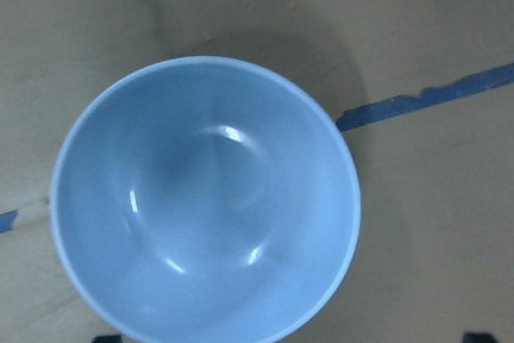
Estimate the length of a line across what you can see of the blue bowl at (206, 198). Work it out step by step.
Actual size ≈ 13.3 cm
Opposite edges: (51, 206), (359, 206)
Size in pixels = 359 − 51 = 308 px
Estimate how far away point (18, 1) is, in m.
0.281
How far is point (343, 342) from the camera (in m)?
0.310
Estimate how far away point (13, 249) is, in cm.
29.9
